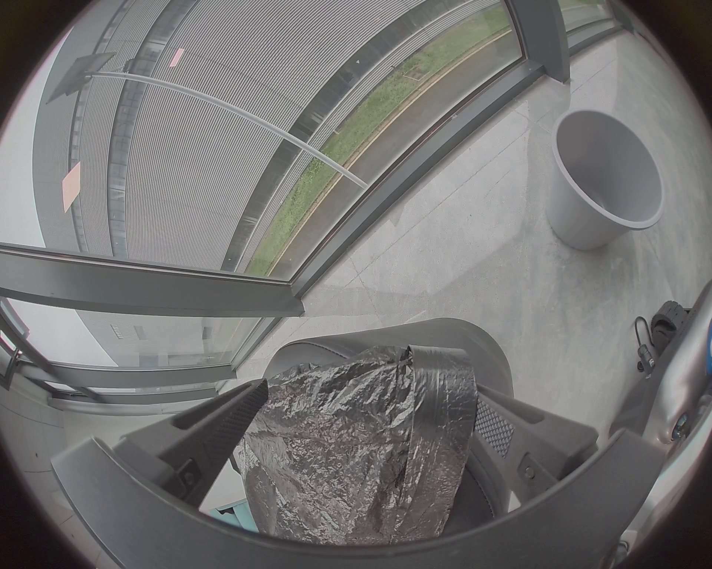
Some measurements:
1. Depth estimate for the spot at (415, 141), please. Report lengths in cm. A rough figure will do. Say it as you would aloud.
Fifty centimetres
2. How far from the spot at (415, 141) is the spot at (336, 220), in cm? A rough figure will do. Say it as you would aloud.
Thirty-eight centimetres
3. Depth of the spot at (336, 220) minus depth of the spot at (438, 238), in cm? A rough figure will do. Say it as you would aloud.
Fifteen centimetres
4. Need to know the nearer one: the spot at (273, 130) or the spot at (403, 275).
The spot at (273, 130)
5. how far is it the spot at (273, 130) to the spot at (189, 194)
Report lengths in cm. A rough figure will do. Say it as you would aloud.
Twenty-six centimetres
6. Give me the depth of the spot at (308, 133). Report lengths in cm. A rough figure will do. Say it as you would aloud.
Thirty-nine centimetres
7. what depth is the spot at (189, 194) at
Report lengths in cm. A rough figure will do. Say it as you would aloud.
Thirty-six centimetres
